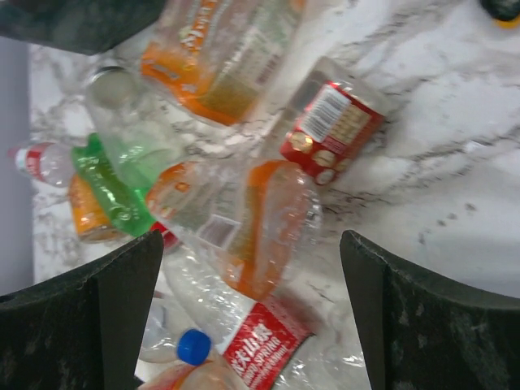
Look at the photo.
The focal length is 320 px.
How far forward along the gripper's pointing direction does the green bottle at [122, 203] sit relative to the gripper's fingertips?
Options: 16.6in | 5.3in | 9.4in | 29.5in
5.3in

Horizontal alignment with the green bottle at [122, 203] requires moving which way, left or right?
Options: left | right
left

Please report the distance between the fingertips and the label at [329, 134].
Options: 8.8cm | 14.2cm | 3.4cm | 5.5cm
8.8cm

